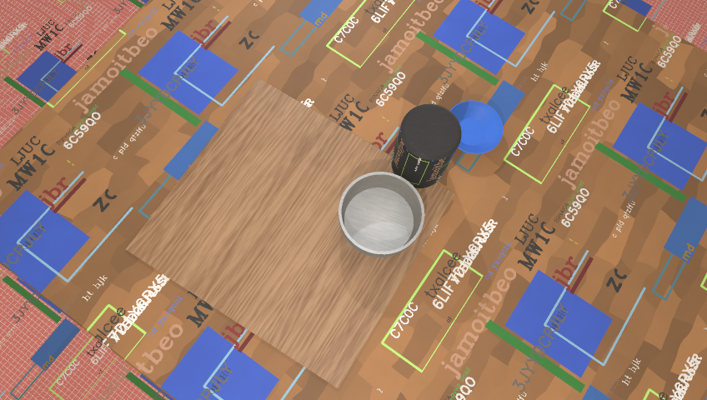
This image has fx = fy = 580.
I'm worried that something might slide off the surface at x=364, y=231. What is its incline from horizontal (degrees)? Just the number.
0

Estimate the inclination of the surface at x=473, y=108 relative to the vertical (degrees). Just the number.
49

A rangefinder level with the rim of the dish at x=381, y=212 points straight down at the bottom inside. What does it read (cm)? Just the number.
3.8

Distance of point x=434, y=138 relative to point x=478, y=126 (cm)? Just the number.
15.3

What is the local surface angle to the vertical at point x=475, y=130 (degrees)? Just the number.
90

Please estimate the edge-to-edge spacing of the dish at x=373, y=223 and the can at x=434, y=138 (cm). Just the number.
0.8

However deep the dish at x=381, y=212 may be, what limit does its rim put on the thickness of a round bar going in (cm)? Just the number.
10.1

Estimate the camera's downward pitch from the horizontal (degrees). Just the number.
72

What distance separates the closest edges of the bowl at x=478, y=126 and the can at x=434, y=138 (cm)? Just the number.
1.4

